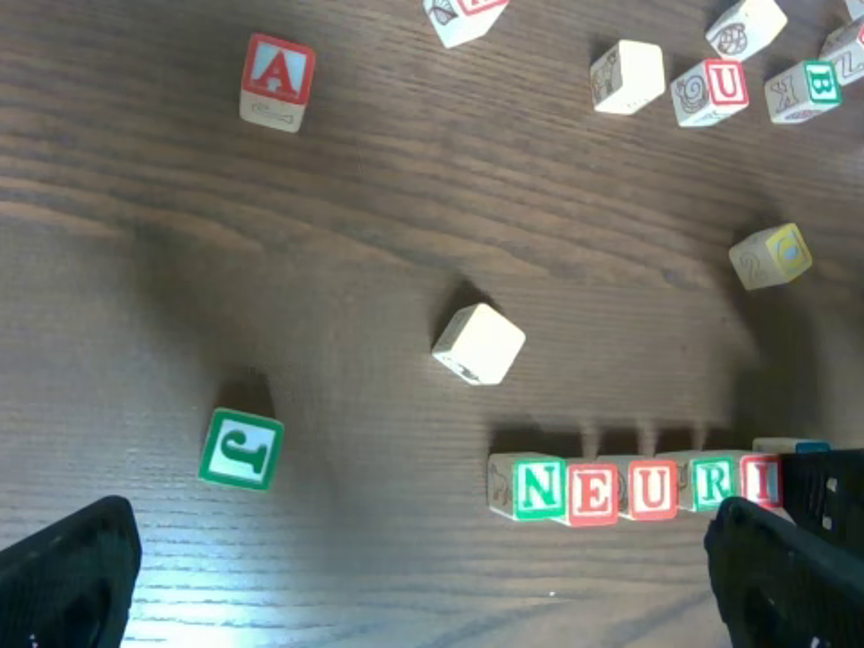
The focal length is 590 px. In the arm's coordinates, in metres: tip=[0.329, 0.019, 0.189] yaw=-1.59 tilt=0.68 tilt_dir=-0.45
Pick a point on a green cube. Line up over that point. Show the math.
Green cube: pixel (243, 441)
Spot straight below the gripper: (280, 451)
Error right in the image ≈ -0.019 m
Error up in the image ≈ 0.006 m
Image right, in the arm's axes = (cos(yaw), sin(yaw)) = (cos(-1.59), sin(-1.59)) = (-0.019, -1.000)
Image up, in the arm's axes = (-sin(yaw), cos(yaw)) = (1.000, -0.019)
Move = error right × image right + error up × image up = -0.019 × (-0.019, -1.000) + 0.006 × (1.000, -0.019) = (0.006, 0.019) m
Target = tip + move = (0.329, 0.019) + (0.006, 0.019) = (0.335, 0.038) m
Distance to move = √(0.006² + 0.019²) = 0.01992 m
Already lined up (within 0.02 m)? 0.01992 < 0.02, so yes
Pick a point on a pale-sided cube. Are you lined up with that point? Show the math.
Pale-sided cube: pixel (627, 72)
Spot straight below the gripper: (280, 451)
Error right in the image ≈ 0.180 m
Error up in the image ≈ 0.213 m
Image right, in the arm's axes = (cos(yaw), sin(yaw)) = (cos(-1.59), sin(-1.59)) = (-0.019, -1.000)
Image up, in the arm's axes = (-sin(yaw), cos(yaw)) = (1.000, -0.019)
Move = error right × image right + error up × image up = 0.180 × (-0.019, -1.000) + 0.213 × (1.000, -0.019) = (0.210, -0.184) m
Target = tip + move = (0.329, 0.019) + (0.210, -0.184) = (0.539, -0.165) m
Distance to move = √(0.210² + (-0.184)²) = 0.279 m
Lined up (within 0.02 m)? 0.279 ≥ 0.02, so no
